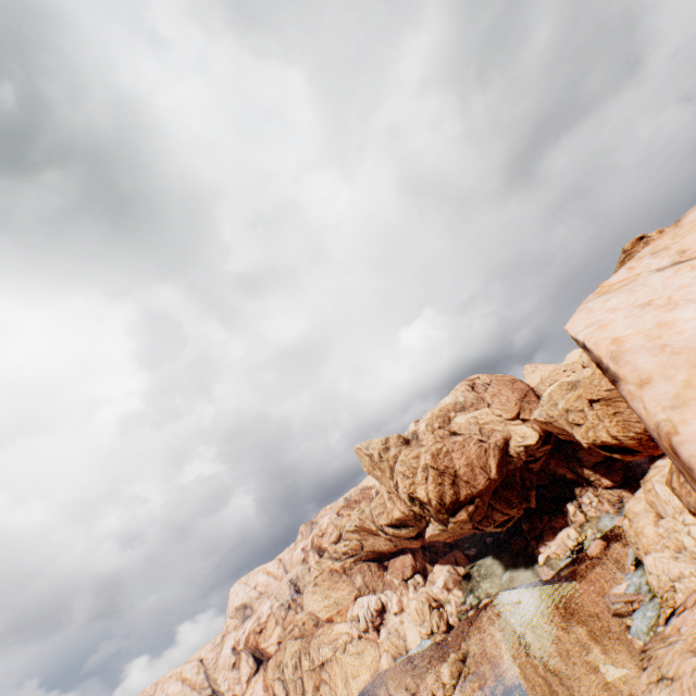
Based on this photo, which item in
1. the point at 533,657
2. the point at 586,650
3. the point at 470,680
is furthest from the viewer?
the point at 470,680

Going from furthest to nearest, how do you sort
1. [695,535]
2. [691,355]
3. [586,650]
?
[586,650]
[695,535]
[691,355]

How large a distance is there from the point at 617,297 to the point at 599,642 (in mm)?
59432

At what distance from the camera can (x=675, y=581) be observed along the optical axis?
39.9 meters

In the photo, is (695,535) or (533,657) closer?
(695,535)

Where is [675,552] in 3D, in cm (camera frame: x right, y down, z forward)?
(3934, 2459, 4175)

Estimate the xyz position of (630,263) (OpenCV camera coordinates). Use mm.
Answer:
(8280, -2473, 10211)

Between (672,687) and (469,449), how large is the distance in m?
61.9

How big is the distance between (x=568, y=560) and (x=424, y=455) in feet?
116

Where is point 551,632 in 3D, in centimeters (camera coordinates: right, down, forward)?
(3148, 4390, 5372)

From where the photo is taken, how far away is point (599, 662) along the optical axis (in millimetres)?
42125

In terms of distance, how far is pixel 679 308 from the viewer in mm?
6910

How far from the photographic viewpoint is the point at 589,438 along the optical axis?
56406 millimetres

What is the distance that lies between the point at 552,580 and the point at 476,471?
82.5 feet

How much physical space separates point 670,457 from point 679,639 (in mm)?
16890

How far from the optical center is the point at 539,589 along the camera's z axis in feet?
225

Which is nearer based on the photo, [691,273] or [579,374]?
[691,273]

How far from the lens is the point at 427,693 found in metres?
61.4

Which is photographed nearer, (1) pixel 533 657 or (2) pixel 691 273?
(2) pixel 691 273

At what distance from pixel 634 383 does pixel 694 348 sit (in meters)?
1.01

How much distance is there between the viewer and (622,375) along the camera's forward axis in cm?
669

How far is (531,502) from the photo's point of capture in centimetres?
7806

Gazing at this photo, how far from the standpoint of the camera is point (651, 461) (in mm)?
53781
